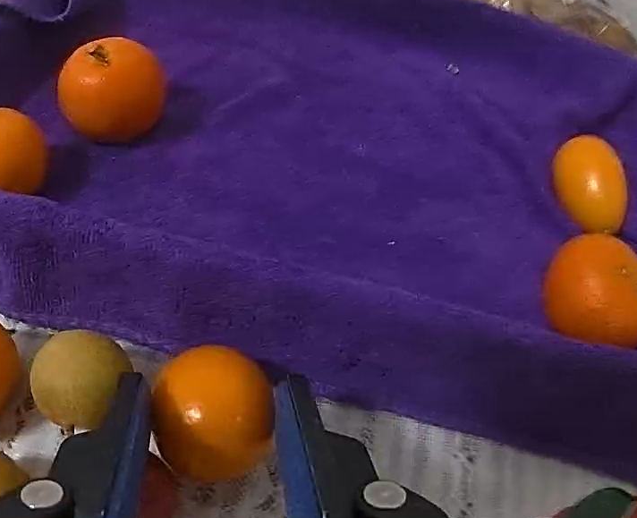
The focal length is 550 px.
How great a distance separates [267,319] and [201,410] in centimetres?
3.3

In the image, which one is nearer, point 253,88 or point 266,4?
point 253,88

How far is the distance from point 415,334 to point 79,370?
0.263 ft

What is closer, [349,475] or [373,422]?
[349,475]

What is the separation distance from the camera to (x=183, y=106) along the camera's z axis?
0.711ft

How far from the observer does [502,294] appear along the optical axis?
0.180 m

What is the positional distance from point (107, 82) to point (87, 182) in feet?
0.121

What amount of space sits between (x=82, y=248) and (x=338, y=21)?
198 millimetres

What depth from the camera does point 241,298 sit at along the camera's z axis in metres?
0.133

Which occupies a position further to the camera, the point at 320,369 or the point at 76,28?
the point at 76,28

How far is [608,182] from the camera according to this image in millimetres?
192

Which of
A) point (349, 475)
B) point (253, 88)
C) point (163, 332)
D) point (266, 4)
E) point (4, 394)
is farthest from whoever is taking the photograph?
point (266, 4)

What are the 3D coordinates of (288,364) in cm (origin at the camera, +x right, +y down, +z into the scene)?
(-0.8, 2.8, 14.4)

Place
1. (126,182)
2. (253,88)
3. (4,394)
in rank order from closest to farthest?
(4,394)
(126,182)
(253,88)

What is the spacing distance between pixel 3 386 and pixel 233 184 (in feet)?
0.345

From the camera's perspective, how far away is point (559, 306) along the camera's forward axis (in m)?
0.162

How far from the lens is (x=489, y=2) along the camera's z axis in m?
0.280

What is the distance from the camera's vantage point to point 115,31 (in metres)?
0.250

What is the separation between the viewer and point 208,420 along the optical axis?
0.358ft

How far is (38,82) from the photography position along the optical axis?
216mm

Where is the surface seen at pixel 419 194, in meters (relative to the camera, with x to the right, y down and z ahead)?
(0.038, -0.024, 0.205)

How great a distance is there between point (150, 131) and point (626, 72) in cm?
24.5

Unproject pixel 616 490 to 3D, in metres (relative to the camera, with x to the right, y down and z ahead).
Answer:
(0.097, 0.071, 0.144)
